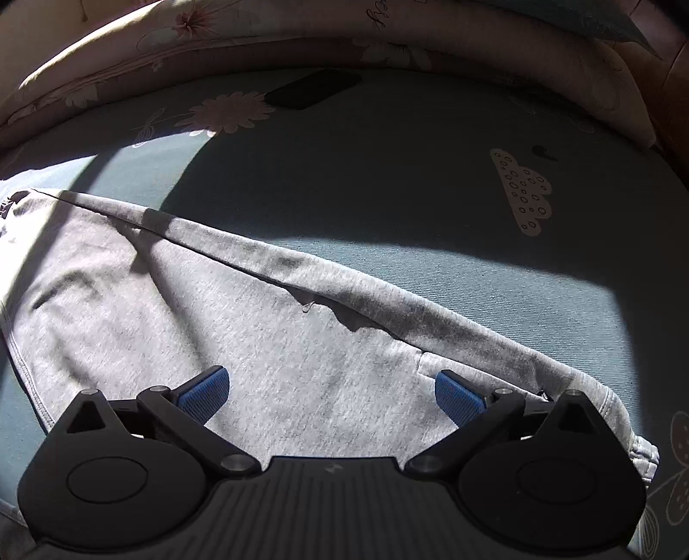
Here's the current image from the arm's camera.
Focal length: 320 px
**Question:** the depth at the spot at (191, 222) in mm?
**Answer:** 251 millimeters

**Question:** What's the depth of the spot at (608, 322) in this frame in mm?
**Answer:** 202 millimeters

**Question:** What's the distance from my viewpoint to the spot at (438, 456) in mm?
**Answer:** 61 millimeters

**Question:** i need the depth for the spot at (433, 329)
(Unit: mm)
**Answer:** 193 millimeters

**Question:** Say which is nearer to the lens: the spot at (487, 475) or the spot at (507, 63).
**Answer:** the spot at (487, 475)

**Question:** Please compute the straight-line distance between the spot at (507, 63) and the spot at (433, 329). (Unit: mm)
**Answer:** 510 millimeters

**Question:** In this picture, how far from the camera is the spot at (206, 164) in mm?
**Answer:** 312 millimeters

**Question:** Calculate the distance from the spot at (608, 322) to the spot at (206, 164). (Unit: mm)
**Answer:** 423 millimeters

